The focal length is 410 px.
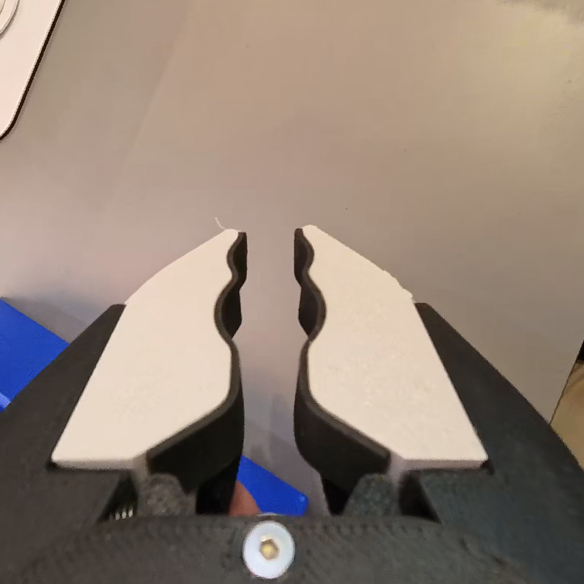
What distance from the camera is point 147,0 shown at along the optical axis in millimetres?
282

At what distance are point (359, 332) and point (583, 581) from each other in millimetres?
48

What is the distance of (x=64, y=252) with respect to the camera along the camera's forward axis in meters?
0.28

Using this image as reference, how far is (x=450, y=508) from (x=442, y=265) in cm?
17.0

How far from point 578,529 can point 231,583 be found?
0.05 meters

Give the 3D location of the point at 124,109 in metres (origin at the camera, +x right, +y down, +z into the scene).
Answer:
(-0.121, -0.132, 0.279)

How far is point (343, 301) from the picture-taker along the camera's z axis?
0.10m

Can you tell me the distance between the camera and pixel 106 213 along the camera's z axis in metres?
0.28

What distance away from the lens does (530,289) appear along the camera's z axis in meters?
0.20

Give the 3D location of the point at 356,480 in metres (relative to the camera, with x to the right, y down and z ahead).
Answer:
(0.011, 0.031, 0.072)

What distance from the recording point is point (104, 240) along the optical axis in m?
0.27

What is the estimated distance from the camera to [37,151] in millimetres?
299

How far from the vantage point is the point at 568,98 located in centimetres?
20.4

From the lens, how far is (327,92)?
0.783ft

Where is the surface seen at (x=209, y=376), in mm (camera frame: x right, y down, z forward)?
(-16, 15, 77)
